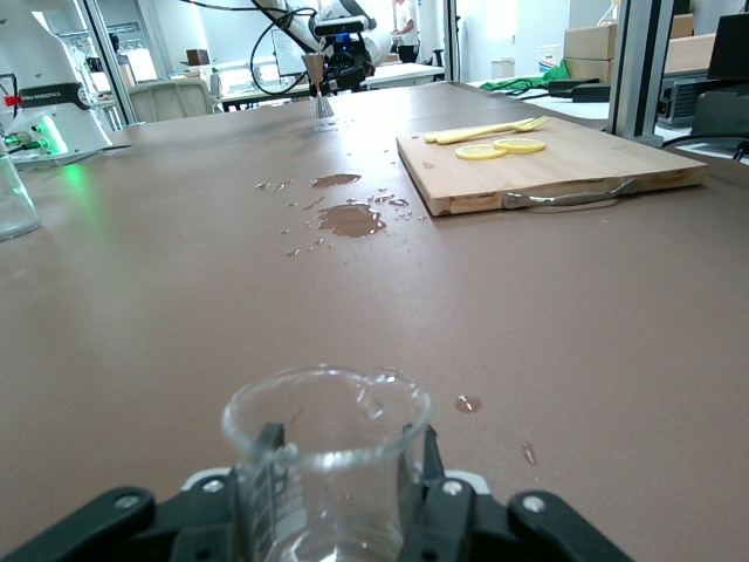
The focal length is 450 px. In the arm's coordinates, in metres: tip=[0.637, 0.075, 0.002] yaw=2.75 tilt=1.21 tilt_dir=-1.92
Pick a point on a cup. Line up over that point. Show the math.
Cup: at (329, 438)
Going straight down, the gripper lands at: (347, 447)
Error right in the picture: about -0.006 m
Error up in the picture: about 0.002 m
Picture right, in the arm's axes = (cos(yaw), sin(yaw)) = (cos(2.75), sin(2.75)) = (-0.924, 0.382)
Picture up, in the arm's axes = (-sin(yaw), cos(yaw)) = (-0.382, -0.924)
Move = error right * picture right + error up * picture up = -0.006 * (-0.924, 0.382) + 0.002 * (-0.382, -0.924) = (0.005, -0.004) m
New position = tip + move = (0.637, 0.075) + (0.005, -0.004) = (0.642, 0.071) m
Length of the move = sqrt(0.005^2 + (-0.004)^2) = 0.006 m
Lined up before the move (within 0.02 m)? 0.006 < 0.02, so yes
